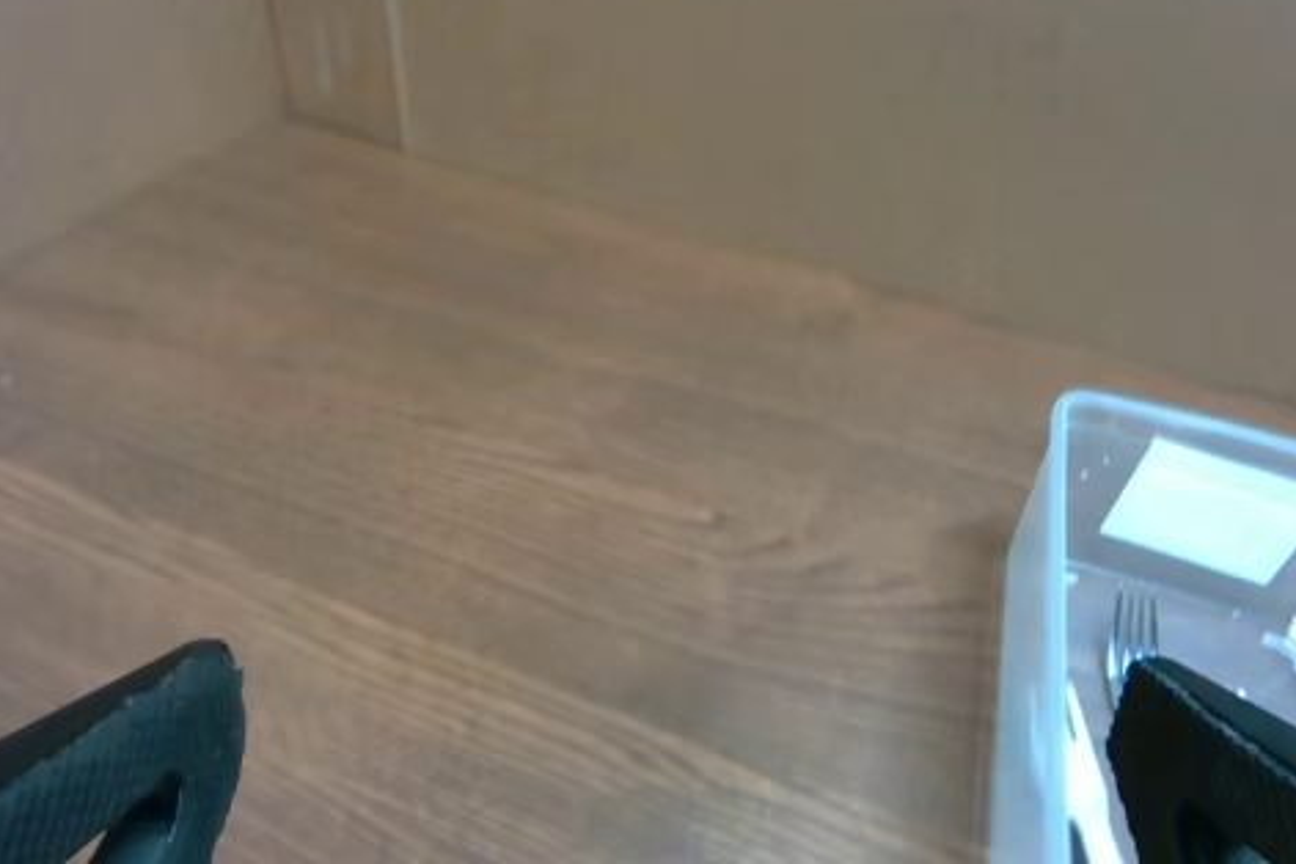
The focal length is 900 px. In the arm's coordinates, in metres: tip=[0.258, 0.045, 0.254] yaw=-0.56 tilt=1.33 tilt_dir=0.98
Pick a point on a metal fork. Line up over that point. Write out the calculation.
Metal fork: at (1137, 606)
Spot straight below the gripper: below the image
Error right in the image ≈ 0.256 m
Error up in the image ≈ 0.213 m
Image right, in the arm's axes = (cos(yaw), sin(yaw)) = (cos(-0.56), sin(-0.56)) = (0.847, -0.531)
Image up, in the arm's axes = (-sin(yaw), cos(yaw)) = (0.531, 0.847)
Move = error right * image right + error up * image up = 0.256 * (0.847, -0.531) + 0.213 * (0.531, 0.847) = (0.330, 0.044) m
New position = tip + move = (0.258, 0.045) + (0.330, 0.044) = (0.588, 0.089) m
Length of the move = sqrt(0.330^2 + 0.044^2) = 0.333 m
Lined up already (within 0.02 m)? 0.333 >= 0.02, so no
